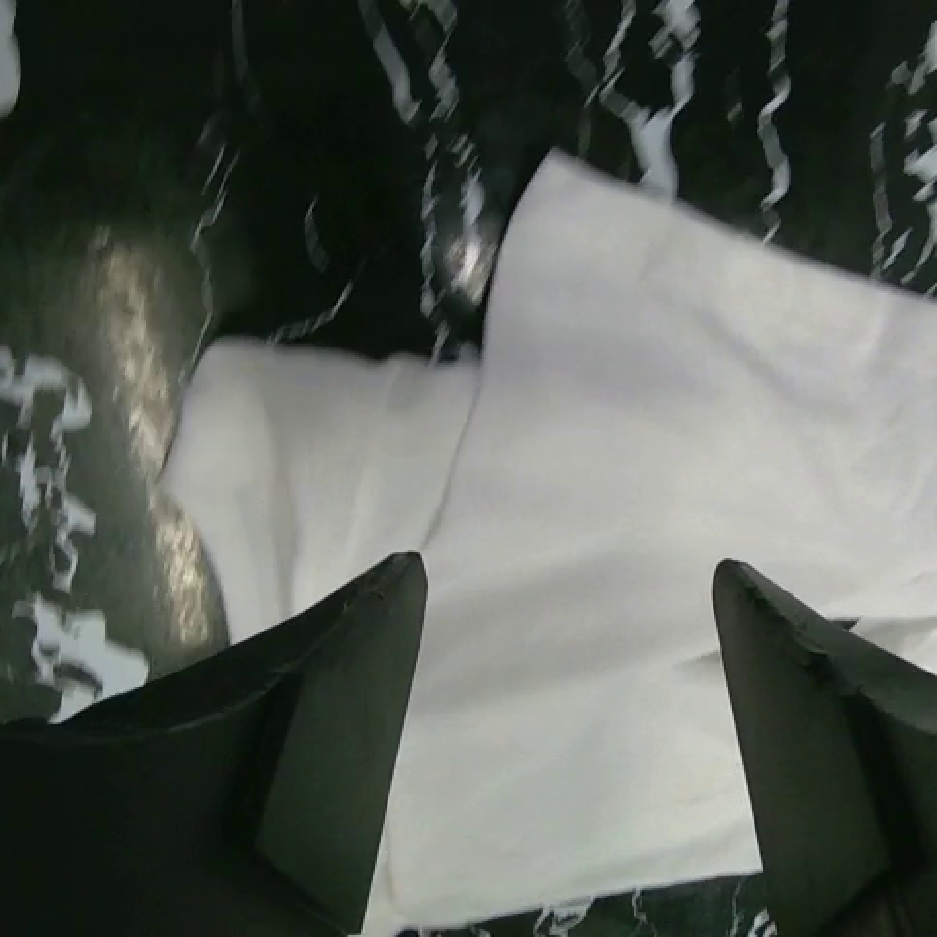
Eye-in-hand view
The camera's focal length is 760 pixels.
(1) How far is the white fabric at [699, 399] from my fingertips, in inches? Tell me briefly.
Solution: Straight-line range from the fingertips to the white fabric at [699, 399]: 4.0 in.
